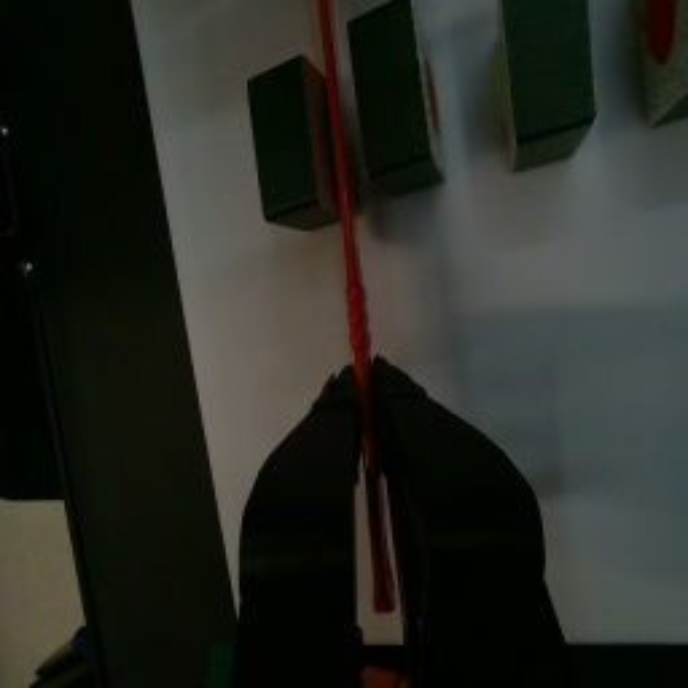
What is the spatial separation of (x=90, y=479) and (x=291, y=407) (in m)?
0.138

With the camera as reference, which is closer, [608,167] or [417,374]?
[608,167]

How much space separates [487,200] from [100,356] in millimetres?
204

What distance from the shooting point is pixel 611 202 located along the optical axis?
140 millimetres

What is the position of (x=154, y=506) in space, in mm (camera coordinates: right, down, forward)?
(-103, 65, 224)

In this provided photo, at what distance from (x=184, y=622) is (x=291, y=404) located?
119 millimetres

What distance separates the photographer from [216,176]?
191mm

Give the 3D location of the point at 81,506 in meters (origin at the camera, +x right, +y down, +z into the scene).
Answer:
(-0.156, 0.071, 0.245)

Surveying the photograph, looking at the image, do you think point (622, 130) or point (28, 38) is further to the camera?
point (28, 38)

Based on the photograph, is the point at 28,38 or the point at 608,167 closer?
the point at 608,167

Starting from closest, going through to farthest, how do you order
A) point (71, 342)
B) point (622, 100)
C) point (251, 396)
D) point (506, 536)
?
point (506, 536) → point (622, 100) → point (251, 396) → point (71, 342)

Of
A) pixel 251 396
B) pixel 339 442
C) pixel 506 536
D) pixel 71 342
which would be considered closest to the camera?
pixel 506 536

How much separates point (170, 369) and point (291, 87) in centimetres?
12.5

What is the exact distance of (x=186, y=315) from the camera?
0.205m

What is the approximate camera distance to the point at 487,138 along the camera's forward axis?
15.1 centimetres

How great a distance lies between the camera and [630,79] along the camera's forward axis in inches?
5.31

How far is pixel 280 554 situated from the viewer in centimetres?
7.0

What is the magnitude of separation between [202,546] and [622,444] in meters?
0.192

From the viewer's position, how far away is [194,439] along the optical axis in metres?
0.210

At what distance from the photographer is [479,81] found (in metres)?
0.150

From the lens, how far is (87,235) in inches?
8.72

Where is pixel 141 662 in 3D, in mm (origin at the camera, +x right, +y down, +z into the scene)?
(-120, 138, 242)

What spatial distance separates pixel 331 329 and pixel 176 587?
0.143 m
